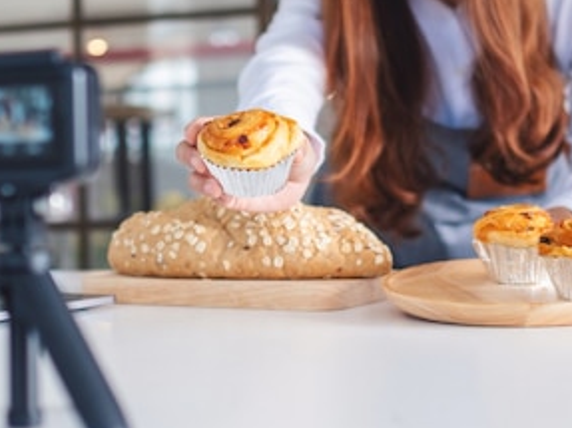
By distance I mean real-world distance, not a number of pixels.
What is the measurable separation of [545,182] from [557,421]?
4.03ft

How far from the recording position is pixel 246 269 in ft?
3.62

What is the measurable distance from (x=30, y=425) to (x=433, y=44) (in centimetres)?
134

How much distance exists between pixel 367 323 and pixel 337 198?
0.85 meters

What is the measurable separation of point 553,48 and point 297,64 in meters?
0.43

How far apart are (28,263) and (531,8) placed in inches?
51.8

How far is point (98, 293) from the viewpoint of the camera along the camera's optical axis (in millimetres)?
1118

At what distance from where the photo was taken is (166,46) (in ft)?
10.3

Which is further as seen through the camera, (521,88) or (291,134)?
(521,88)

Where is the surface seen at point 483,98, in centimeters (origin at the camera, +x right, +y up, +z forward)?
(32, 19, 168)

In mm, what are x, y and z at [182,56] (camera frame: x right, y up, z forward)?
(-312, 473, 3117)

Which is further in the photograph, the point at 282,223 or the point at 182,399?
the point at 282,223

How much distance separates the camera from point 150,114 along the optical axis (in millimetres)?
3167

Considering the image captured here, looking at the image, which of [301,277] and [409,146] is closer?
[301,277]

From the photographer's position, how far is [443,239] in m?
1.67

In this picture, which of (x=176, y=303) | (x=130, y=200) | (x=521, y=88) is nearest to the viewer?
(x=176, y=303)

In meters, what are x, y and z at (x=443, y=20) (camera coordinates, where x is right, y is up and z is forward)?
(0.26, 0.32, 1.75)

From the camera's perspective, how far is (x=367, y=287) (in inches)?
41.6

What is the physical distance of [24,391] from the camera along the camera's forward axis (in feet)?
1.72

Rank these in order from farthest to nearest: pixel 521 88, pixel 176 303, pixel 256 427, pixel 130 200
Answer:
pixel 130 200 → pixel 521 88 → pixel 176 303 → pixel 256 427

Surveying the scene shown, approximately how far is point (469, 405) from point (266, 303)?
0.46 m

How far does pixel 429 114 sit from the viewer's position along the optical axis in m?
1.77

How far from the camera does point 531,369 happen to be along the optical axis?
0.70m
